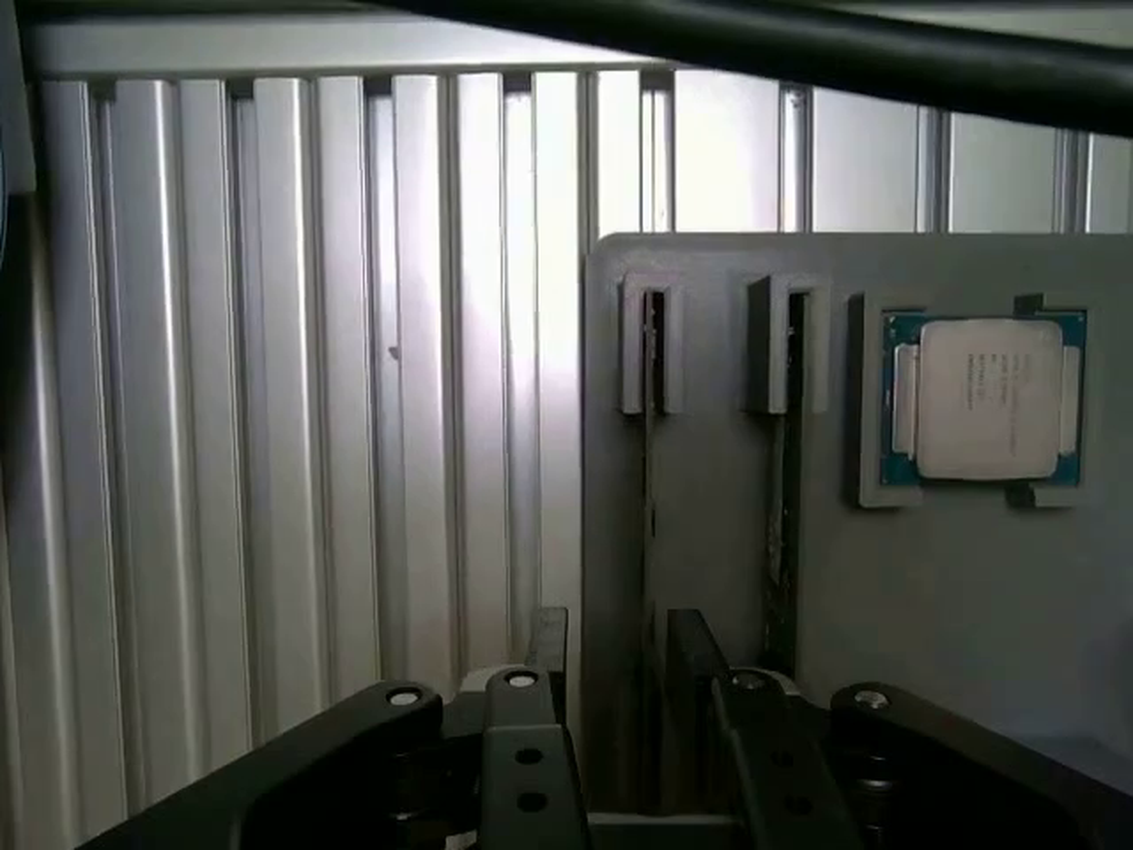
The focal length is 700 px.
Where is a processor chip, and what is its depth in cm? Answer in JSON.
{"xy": [988, 381], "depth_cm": 18.1}
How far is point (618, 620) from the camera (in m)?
0.201
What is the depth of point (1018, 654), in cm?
20.0
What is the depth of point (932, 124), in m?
0.200
